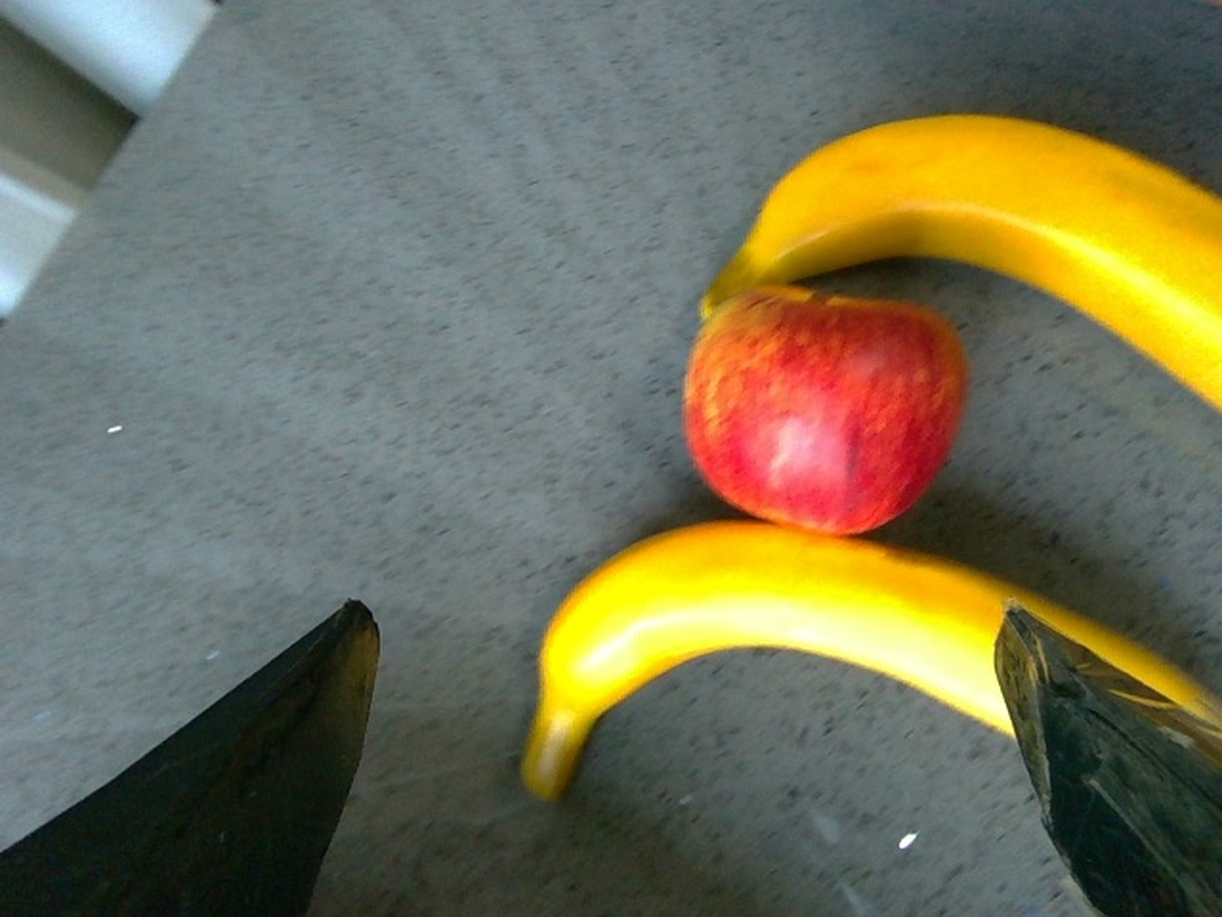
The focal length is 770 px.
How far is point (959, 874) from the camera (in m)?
0.210
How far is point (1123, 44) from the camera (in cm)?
25.9
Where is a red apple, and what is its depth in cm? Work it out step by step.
Position in the image: (825, 400)
Edges: (686, 392), (956, 430)
Apparent size = √((956 - 686)² + (430 - 392)²) = 273 px
Physical size ≈ 6.9 cm
Depth = focal length · physical size / apparent size = 770 · 6.9 / 273 = 19.5 cm
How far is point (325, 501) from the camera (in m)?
0.307
